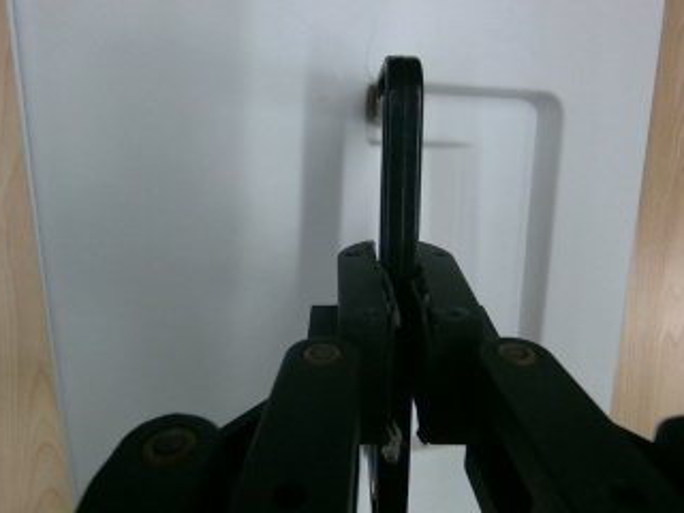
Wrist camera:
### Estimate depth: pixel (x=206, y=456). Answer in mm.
roughly 56 mm

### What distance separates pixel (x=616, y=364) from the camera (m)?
roughly 0.349 m

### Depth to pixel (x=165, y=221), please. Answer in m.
roughly 0.285 m

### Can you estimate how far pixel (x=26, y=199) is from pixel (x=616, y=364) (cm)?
roughly 41.6 cm

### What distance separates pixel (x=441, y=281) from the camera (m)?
roughly 0.091 m

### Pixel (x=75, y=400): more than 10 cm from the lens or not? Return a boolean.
true

